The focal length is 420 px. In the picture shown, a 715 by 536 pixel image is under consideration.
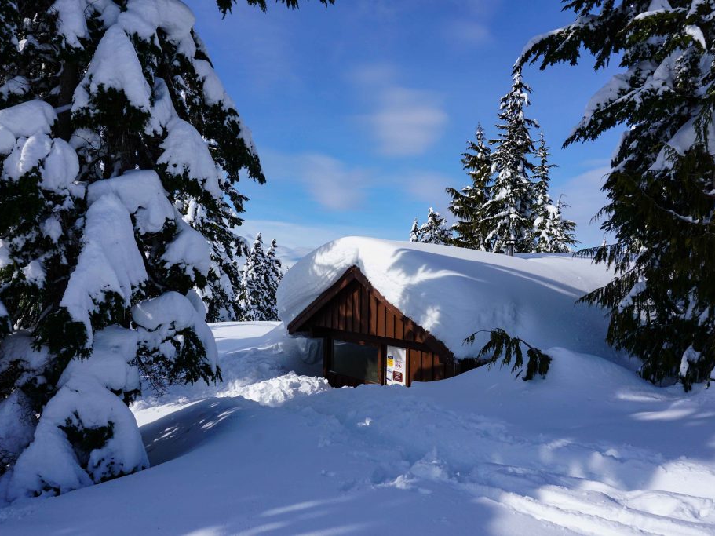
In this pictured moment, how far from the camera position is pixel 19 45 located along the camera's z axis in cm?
601

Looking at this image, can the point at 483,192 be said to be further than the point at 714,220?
Yes

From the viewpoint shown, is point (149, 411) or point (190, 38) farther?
point (149, 411)

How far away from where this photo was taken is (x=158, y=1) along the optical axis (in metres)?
6.30

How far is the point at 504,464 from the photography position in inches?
174

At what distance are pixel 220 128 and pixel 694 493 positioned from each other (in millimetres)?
8054

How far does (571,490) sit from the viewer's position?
374 centimetres

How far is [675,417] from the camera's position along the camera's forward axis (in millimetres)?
5015

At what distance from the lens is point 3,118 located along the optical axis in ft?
16.4

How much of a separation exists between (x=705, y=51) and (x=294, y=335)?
12469 mm

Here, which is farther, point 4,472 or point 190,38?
point 190,38

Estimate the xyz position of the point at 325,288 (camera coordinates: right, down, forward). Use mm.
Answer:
(-958, 611, 12387)

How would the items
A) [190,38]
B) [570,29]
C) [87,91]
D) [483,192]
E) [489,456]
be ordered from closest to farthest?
[489,456] < [87,91] < [190,38] < [570,29] < [483,192]

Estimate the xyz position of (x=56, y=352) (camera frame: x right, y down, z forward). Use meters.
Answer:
(-3.46, 0.98, 4.76)

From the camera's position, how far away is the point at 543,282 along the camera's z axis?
10.2m

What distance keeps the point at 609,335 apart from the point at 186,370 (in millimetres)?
6663

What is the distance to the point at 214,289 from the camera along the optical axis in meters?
21.2

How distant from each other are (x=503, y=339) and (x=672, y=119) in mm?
4966

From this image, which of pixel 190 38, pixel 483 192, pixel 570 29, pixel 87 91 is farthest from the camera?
pixel 483 192

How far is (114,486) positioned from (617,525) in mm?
4650

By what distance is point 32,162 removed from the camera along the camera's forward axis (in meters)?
4.96

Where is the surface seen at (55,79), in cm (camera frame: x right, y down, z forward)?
(-466, -290, 638)

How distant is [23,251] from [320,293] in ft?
26.9
